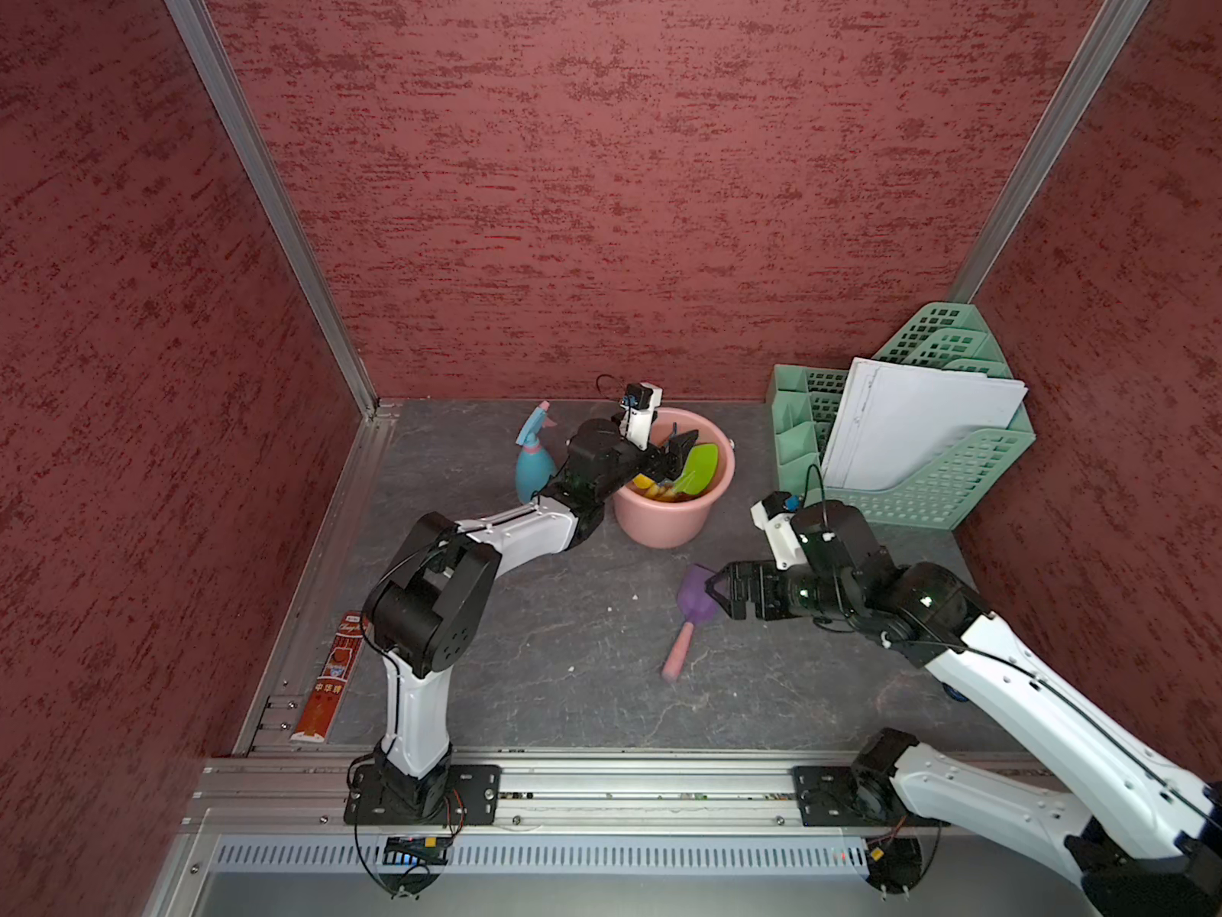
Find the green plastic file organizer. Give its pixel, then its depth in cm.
(919, 435), 93.3 cm
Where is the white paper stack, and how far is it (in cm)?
(884, 422), 92.5 cm
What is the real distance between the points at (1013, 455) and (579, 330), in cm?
77.9
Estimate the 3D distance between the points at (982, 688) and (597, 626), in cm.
56.8
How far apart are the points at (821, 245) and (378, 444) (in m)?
0.962
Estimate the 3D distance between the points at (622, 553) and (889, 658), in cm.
46.5
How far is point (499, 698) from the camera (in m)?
0.840
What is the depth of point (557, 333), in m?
1.125
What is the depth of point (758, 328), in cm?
112.3
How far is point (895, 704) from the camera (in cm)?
84.1
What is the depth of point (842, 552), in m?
0.531
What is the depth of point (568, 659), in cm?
87.9
